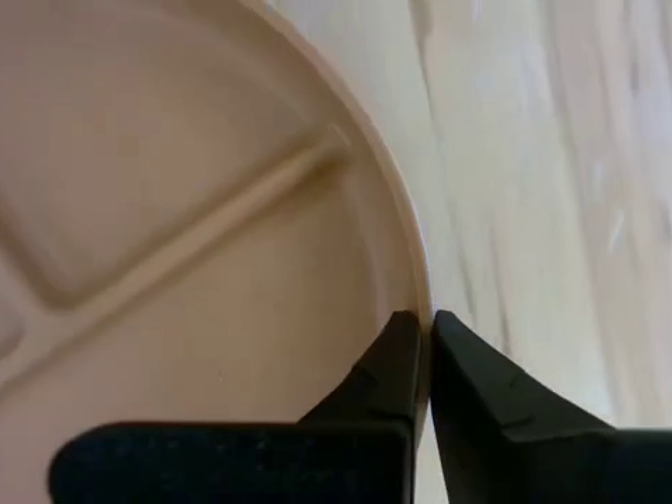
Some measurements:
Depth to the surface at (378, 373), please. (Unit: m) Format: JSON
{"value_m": 0.073}

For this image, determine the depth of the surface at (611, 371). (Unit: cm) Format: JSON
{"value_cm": 15.2}

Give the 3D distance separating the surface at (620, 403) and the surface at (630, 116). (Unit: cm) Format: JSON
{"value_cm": 10.1}

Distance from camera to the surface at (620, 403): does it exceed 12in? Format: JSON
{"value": false}

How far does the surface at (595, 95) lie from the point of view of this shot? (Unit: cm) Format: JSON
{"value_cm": 15.1}

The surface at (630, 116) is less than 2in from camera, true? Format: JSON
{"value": false}

